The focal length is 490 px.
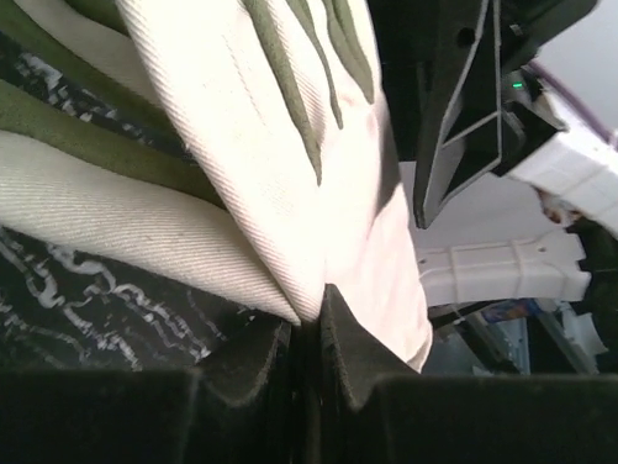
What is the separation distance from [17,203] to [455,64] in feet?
0.547

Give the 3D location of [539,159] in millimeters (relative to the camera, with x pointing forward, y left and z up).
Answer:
(348, -167, 52)

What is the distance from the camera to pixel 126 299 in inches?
17.70

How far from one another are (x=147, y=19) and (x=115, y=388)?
7.5cm

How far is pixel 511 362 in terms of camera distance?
101.8cm

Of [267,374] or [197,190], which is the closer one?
[267,374]

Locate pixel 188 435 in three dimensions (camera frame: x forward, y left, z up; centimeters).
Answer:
(3.4, 0.8, -1.4)

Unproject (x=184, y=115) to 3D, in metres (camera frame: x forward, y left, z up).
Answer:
(0.092, 0.024, 0.022)

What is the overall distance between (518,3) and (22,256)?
0.405 m

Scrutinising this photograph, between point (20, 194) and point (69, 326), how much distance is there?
346mm

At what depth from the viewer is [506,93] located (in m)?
0.317

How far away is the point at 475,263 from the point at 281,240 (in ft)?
1.386

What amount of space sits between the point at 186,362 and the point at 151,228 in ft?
1.301

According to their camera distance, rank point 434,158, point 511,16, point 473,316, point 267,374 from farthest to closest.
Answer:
point 473,316 → point 511,16 → point 434,158 → point 267,374

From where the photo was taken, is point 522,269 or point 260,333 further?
point 522,269

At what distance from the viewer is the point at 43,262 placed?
407mm

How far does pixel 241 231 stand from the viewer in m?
0.110

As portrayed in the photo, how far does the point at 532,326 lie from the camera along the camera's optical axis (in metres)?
1.210

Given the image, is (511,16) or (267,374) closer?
(267,374)

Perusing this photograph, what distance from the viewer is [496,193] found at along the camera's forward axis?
2.523 ft

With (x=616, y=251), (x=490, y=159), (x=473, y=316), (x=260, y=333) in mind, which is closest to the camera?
(x=260, y=333)

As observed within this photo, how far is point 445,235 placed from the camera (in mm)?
834

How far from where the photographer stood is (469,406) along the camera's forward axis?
32 mm
